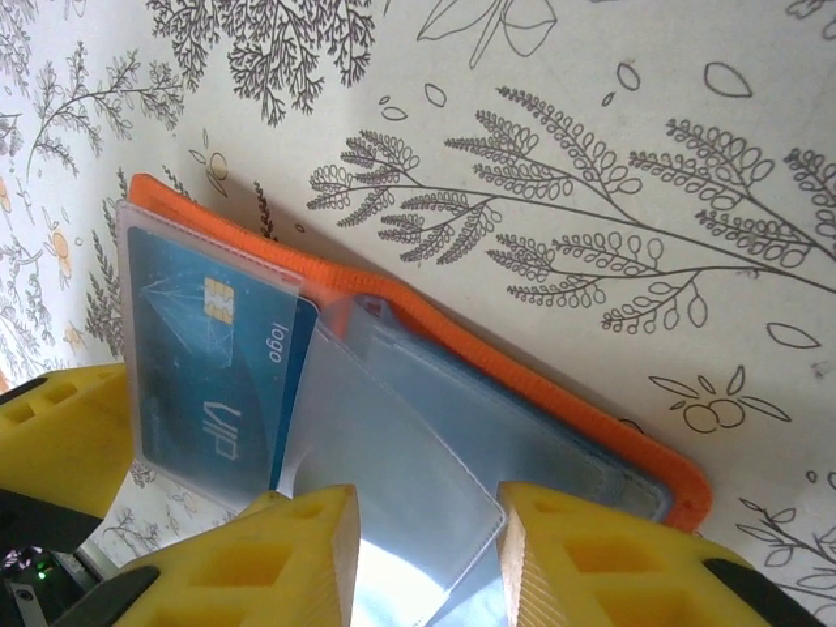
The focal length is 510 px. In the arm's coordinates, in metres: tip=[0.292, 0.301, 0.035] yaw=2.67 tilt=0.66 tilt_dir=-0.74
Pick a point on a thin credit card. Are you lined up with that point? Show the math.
Thin credit card: at (218, 355)
Going straight down, the gripper lands at: (455, 483)
Error right in the picture: about -0.063 m
Error up in the picture: about 0.016 m
Picture right, in the arm's axes = (cos(yaw), sin(yaw)) = (cos(2.67), sin(2.67)) = (-0.891, 0.454)
Picture up, in the arm's axes = (-sin(yaw), cos(yaw)) = (-0.454, -0.891)
Move = error right * picture right + error up * picture up = -0.063 * (-0.891, 0.454) + 0.016 * (-0.454, -0.891) = (0.049, -0.043) m
Goal = tip + move = (0.292, 0.301) + (0.049, -0.043) = (0.341, 0.258) m
Length of the move = sqrt(0.049^2 + (-0.043)^2) = 0.065 m
Lined up (within 0.02 m)? 0.065 >= 0.02, so no
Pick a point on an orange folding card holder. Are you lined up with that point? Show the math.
Orange folding card holder: at (335, 280)
Going straight down, the gripper lands at: (455, 483)
Error right in the picture: about -0.030 m
Error up in the picture: about 0.037 m
Picture right, in the arm's axes = (cos(yaw), sin(yaw)) = (cos(2.67), sin(2.67)) = (-0.891, 0.454)
Picture up, in the arm's axes = (-sin(yaw), cos(yaw)) = (-0.454, -0.891)
Move = error right * picture right + error up * picture up = -0.030 * (-0.891, 0.454) + 0.037 * (-0.454, -0.891) = (0.010, -0.047) m
Goal = tip + move = (0.292, 0.301) + (0.010, -0.047) = (0.302, 0.254) m
Length of the move = sqrt(0.010^2 + (-0.047)^2) = 0.048 m
Lined up (within 0.02 m)? 0.048 >= 0.02, so no
